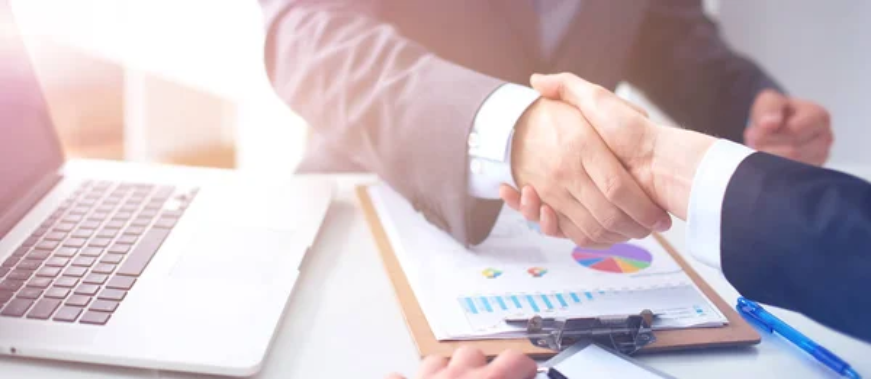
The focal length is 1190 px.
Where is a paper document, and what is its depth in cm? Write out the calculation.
Pixel: (532, 278)
Edge pixels: (398, 257), (717, 310)
Size in pixels = sqrt((717 - 398)**2 + (310 - 257)**2) = 323 px
Actual size ~ 21.7 cm
Depth = focal length * actual size / size in pixels = 1190 * 21.7 / 323 = 79.9 cm
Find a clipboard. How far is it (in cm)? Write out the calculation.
Pixel: (523, 346)
Edge pixels: (395, 288), (758, 337)
Size in pixels = sqrt((758 - 395)**2 + (337 - 288)**2) = 366 px
Actual size ~ 22.6 cm
Depth = focal length * actual size / size in pixels = 1190 * 22.6 / 366 = 73.5 cm
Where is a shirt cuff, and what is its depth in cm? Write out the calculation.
Pixel: (712, 199)
Edge pixels: (698, 259), (725, 140)
Size in pixels = sqrt((725 - 698)**2 + (259 - 140)**2) = 122 px
Actual size ~ 7.3 cm
Depth = focal length * actual size / size in pixels = 1190 * 7.3 / 122 = 71.2 cm
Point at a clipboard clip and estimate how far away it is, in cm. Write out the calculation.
Pixel: (591, 330)
Edge pixels: (505, 321), (652, 331)
Size in pixels = sqrt((652 - 505)**2 + (331 - 321)**2) = 147 px
Actual size ~ 8.8 cm
Depth = focal length * actual size / size in pixels = 1190 * 8.8 / 147 = 71.2 cm
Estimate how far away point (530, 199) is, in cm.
82.9
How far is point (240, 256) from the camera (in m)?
0.794
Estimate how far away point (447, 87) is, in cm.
84.2
